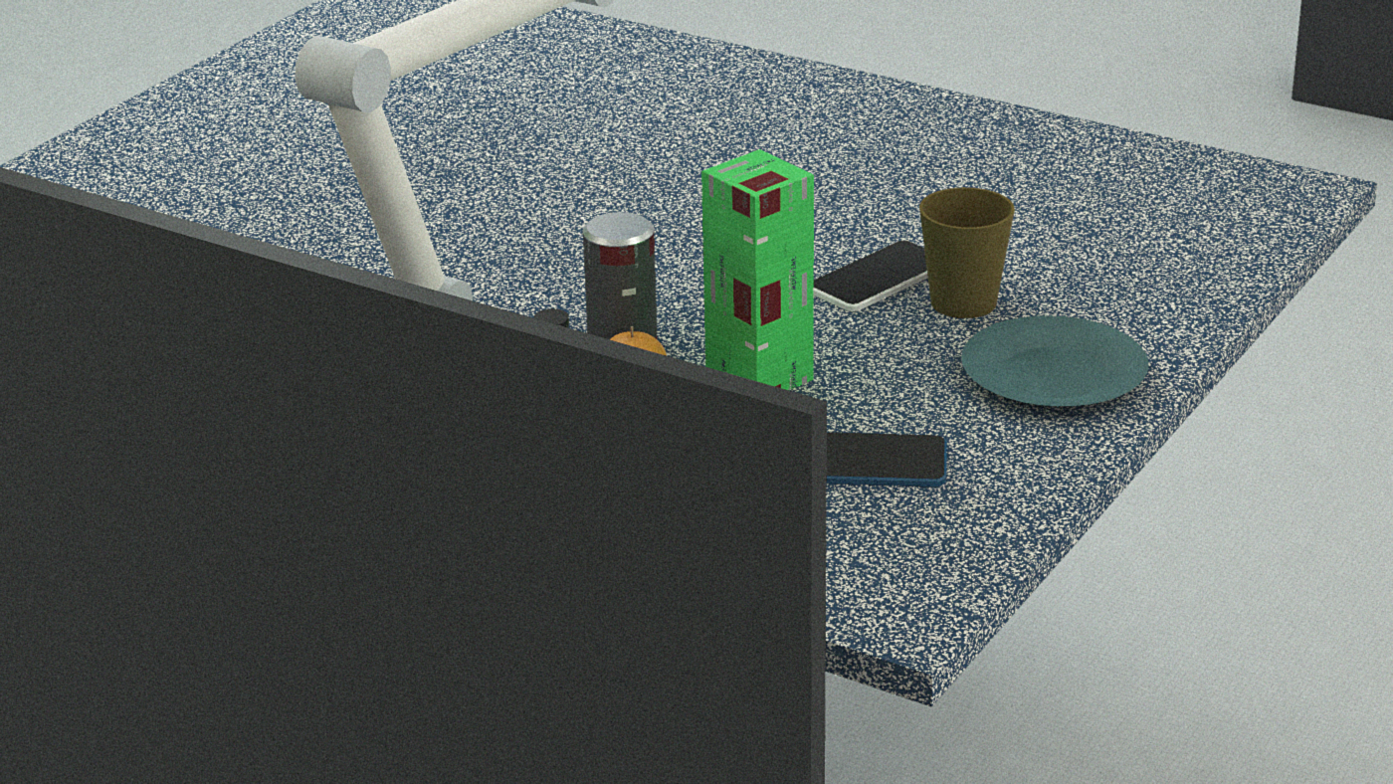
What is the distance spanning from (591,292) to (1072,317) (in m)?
0.453

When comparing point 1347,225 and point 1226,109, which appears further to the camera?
point 1226,109

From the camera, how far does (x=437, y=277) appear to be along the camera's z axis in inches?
92.23

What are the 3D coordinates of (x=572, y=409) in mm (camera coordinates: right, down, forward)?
(-85, 12, 1839)

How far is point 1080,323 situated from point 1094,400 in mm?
144

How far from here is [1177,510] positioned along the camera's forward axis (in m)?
3.591

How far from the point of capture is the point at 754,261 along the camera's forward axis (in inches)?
92.46

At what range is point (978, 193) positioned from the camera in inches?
101.07

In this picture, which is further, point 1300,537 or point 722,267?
point 1300,537

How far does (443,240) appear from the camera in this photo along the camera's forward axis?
2.723 metres

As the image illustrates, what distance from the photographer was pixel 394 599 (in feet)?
6.649

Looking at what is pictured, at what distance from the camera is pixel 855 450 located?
2.333 meters

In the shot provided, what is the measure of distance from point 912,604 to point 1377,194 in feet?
8.270

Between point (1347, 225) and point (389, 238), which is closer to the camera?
point (389, 238)

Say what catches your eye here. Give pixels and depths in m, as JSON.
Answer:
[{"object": "can", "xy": [620, 275], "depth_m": 2.456}, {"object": "plate", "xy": [1055, 360], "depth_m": 2.473}]

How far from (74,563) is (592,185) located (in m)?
0.813

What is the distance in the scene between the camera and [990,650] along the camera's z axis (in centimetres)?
332.1

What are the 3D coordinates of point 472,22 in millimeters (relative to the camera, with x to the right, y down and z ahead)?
(-193, -318, 2302)
